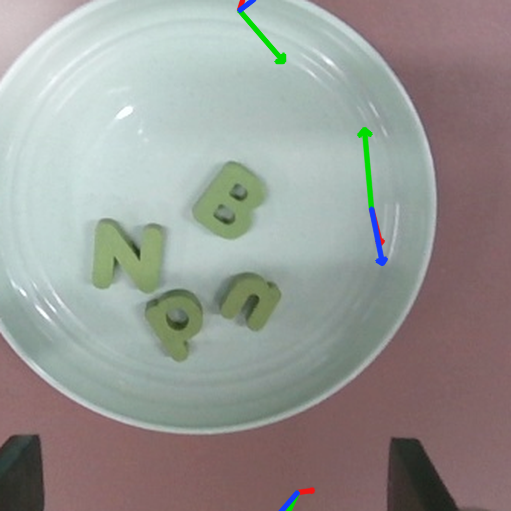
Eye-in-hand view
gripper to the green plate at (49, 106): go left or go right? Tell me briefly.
Hmm, left.

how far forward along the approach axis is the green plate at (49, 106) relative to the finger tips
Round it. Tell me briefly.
Roughly 9cm.

